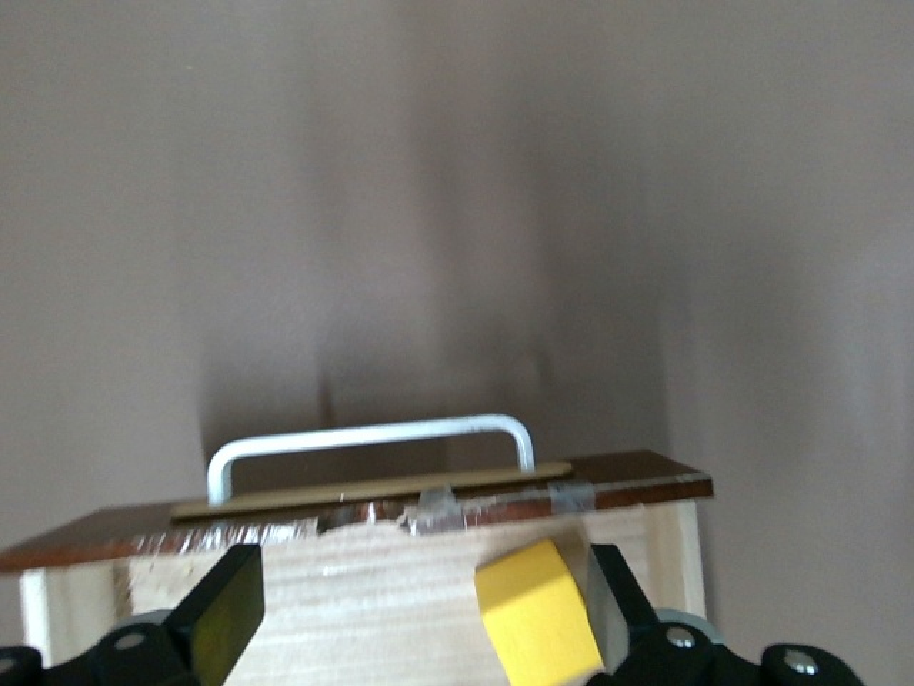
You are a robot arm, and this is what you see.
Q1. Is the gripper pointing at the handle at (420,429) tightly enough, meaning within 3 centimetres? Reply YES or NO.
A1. YES

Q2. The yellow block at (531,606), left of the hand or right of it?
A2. Going by the photo, right.

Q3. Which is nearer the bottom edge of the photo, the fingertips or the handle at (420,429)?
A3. The fingertips are nearer the bottom of the photo than the handle at (420,429).

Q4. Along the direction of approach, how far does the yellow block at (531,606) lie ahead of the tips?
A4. Looks like 105 millimetres.

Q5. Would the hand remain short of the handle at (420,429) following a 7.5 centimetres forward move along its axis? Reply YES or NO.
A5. YES

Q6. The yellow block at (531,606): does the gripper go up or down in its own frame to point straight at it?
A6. You'd move down.

